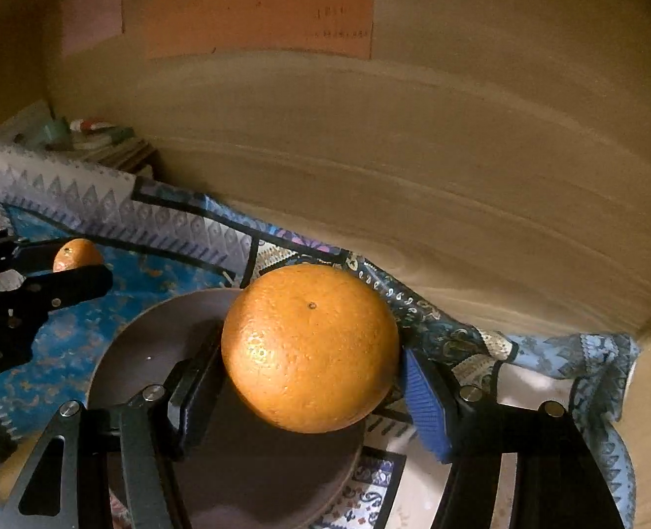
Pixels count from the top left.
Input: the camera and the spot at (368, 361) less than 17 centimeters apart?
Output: yes
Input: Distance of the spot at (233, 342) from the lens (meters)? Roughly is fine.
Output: 0.09 meters or so.
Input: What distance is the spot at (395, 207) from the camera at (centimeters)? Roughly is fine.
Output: 21 centimeters or so.
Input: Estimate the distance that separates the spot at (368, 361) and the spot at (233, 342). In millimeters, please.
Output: Looks like 42 millimeters.
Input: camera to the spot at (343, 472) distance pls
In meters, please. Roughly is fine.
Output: Looks like 0.15 meters.
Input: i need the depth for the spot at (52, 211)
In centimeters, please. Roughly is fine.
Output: Estimated at 18 centimeters.
